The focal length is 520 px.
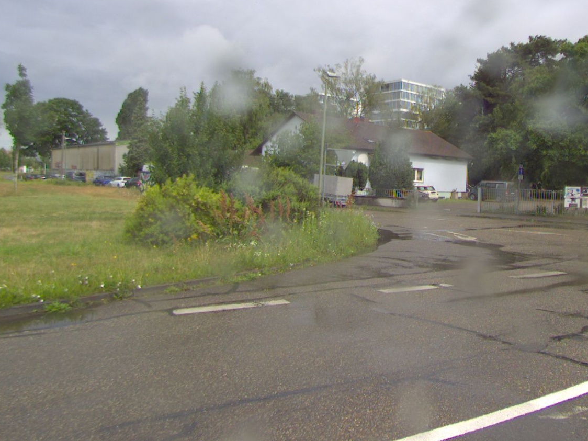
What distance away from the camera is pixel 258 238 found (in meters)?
11.0

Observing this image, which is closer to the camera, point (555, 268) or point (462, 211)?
point (555, 268)

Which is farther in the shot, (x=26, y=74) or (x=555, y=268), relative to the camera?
(x=26, y=74)

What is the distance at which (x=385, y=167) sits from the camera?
33627 mm

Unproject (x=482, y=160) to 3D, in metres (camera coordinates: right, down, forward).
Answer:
(21.77, -6.67, 57.34)

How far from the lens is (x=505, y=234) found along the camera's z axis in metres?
16.4

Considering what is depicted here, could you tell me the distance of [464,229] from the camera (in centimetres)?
1765

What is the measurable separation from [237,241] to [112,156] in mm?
74685

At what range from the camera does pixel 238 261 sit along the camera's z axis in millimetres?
9111

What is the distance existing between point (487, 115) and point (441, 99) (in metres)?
16.3

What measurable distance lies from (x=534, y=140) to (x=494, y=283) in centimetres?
1893

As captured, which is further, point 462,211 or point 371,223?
point 462,211

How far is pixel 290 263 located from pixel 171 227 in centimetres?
253

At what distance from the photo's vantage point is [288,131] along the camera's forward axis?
4947 cm

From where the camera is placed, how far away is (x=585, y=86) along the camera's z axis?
79.0 ft

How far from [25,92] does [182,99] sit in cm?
1835

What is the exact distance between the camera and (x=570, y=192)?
2448cm

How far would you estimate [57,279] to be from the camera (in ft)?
23.3

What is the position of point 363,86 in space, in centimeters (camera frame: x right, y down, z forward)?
(1083, -1983, 7791)

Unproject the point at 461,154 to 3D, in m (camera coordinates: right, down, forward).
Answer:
(18.74, -7.07, 55.66)

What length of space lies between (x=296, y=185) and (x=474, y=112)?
52.3m

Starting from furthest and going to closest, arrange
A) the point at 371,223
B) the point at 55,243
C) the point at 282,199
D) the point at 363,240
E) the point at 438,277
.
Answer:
the point at 371,223, the point at 363,240, the point at 282,199, the point at 55,243, the point at 438,277

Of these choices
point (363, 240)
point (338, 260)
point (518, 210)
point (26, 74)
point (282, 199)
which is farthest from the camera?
point (26, 74)
